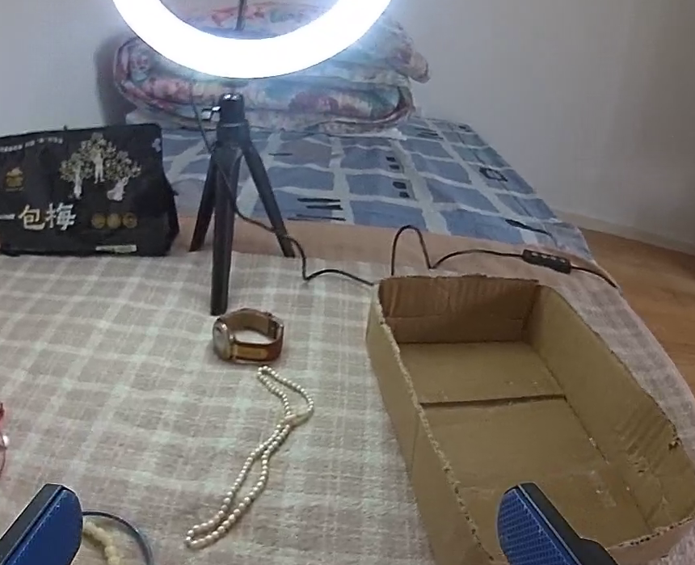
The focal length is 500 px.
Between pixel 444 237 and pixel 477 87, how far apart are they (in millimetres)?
1156

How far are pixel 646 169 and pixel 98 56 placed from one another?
6.183ft

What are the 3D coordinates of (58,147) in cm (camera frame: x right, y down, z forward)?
(-31.5, -16.1, 47.5)

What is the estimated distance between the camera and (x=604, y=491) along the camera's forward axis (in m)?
0.29

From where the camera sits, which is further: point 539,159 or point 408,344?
point 539,159

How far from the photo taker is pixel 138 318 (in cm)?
42.6

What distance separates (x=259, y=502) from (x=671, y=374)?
415 millimetres

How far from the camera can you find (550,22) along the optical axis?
1.45m

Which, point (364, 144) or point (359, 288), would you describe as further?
point (364, 144)

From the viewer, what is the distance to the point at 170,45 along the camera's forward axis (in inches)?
15.43

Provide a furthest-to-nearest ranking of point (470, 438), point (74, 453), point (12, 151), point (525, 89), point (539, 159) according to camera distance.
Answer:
point (539, 159), point (525, 89), point (12, 151), point (470, 438), point (74, 453)

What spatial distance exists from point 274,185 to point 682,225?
1824 millimetres

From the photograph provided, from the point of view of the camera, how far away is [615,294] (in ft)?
1.82

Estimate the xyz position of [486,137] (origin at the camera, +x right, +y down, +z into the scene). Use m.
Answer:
(0.496, -0.515, 1.664)

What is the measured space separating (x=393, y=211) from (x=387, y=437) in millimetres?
479

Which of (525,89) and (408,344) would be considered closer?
(408,344)

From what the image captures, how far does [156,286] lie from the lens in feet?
1.56

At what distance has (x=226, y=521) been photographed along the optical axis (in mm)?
256

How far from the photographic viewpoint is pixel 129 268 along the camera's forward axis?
500mm

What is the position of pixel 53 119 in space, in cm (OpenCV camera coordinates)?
(-60.4, -36.7, 88.4)

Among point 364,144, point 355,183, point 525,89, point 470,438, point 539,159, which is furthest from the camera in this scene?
point 539,159

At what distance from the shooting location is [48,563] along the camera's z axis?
73 mm

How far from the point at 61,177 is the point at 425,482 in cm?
48.7
